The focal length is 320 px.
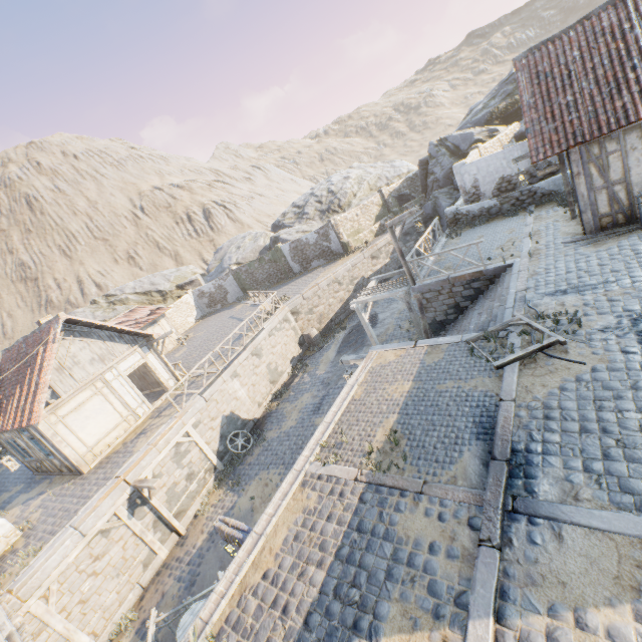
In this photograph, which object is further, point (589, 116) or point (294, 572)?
point (589, 116)

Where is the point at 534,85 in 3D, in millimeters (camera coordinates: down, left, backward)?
(-7746, -7019, -10570)

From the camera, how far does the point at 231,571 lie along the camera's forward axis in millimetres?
6066

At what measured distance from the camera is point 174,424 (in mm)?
13445

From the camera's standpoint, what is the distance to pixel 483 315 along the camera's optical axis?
10.9 m

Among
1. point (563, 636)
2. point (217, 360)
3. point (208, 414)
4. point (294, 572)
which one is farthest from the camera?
point (217, 360)

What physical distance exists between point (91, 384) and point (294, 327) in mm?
11702

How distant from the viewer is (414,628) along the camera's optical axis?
4.12m

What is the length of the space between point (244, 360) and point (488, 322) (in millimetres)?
12130

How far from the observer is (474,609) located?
3.96 m

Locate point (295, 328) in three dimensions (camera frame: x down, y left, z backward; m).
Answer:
(0.52, 1.77, -22.22)

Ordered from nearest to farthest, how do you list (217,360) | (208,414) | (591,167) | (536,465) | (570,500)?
(570,500) → (536,465) → (591,167) → (208,414) → (217,360)

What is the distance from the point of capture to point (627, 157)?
9.16m

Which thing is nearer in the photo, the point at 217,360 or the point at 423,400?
the point at 423,400

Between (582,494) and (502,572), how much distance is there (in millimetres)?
1593

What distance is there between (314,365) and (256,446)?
6.14 m

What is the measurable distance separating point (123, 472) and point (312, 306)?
47.9 feet

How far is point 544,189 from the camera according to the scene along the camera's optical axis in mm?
15094

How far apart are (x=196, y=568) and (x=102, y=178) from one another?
8623 centimetres

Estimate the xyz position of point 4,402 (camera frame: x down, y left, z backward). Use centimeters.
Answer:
(381, 1476, -1497)

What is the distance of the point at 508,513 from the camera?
4.75 metres

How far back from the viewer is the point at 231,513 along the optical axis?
1222cm

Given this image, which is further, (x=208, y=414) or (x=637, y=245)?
(x=208, y=414)
